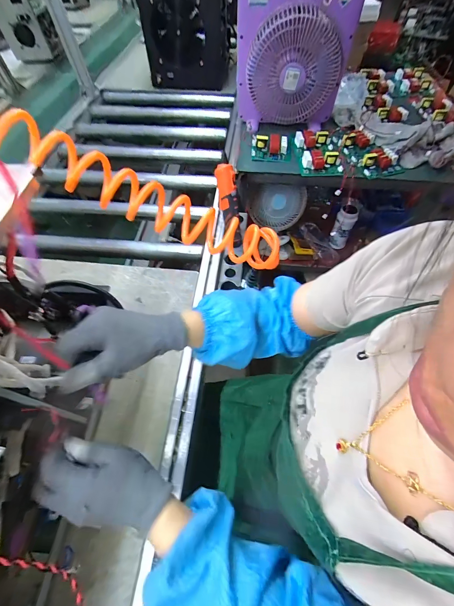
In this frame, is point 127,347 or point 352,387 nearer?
point 352,387

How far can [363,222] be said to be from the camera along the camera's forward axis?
122.0 centimetres

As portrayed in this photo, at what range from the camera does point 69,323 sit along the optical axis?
53.9 centimetres

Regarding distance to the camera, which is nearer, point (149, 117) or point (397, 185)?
point (397, 185)

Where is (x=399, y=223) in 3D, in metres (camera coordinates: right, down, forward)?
(0.791, -0.365, 1.227)

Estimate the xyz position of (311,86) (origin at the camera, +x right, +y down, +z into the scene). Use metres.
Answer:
(0.249, -0.635, 0.787)

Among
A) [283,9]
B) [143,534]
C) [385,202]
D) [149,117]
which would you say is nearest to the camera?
[143,534]

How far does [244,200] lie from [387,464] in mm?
866

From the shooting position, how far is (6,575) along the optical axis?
13.83 inches

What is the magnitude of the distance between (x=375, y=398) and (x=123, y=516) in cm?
26.7

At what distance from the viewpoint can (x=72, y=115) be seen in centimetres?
107.3

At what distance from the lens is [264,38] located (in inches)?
27.26

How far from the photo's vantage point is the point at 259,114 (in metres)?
0.864

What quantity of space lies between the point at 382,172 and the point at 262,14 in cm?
52.4

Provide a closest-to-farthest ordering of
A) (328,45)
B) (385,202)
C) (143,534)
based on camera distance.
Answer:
(143,534), (328,45), (385,202)

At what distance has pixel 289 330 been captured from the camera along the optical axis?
1.205ft

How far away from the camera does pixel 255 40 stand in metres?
0.705

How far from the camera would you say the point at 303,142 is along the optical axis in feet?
2.679

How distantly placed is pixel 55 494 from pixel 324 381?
0.287 meters

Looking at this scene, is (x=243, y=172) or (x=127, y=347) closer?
(x=127, y=347)

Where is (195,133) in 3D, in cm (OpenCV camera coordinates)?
(-11.5, -62.3, 98.6)

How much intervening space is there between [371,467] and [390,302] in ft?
0.435

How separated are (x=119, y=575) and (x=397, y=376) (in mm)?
451
